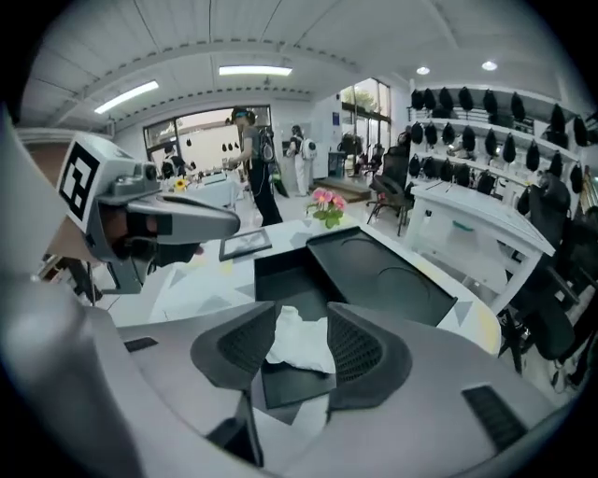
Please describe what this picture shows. A wide-angle view from a gripper shows its dark jaws around a crumpled white item above a table, with people and rows of dark objects on wall shelves in a bright workspace behind.
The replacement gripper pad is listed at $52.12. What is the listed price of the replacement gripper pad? It is $52.12.
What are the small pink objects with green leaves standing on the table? They are pink flowers.
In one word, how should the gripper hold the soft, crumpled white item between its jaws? Gently
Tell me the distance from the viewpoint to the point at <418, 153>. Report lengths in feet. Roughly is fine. roughly 4 feet
